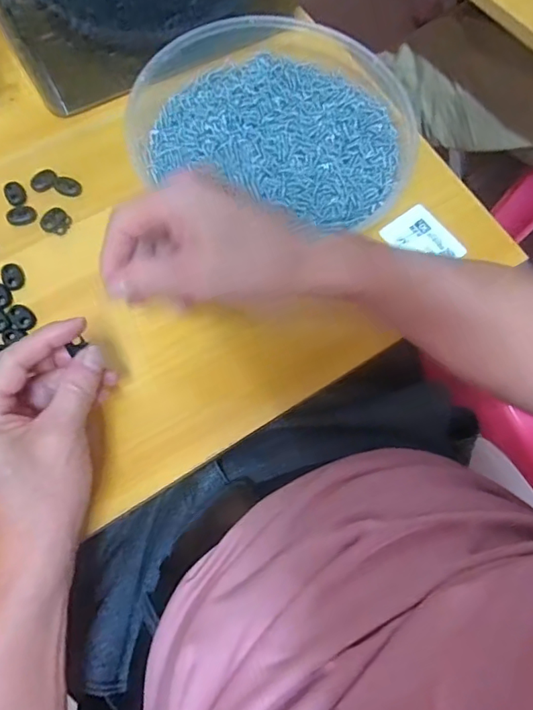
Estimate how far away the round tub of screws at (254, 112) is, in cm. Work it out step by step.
Edges: (125, 126), (418, 128)
True size ≈ 25.0 cm
Size in the image = √((418 − 125)² + (128 − 126)²) = 293 px
Focal length ≈ 520 px
Depth = focal length × true size ÷ size in the image = 520 × 25.0 ÷ 293 = 44.4 cm
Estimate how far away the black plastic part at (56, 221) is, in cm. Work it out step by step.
Edges: (39, 222), (72, 222)
True size ≈ 2.6 cm
Size in the image = 72 − 39 = 33 px
Depth = focal length × true size ÷ size in the image = 520 × 2.6 ÷ 33 = 41.0 cm
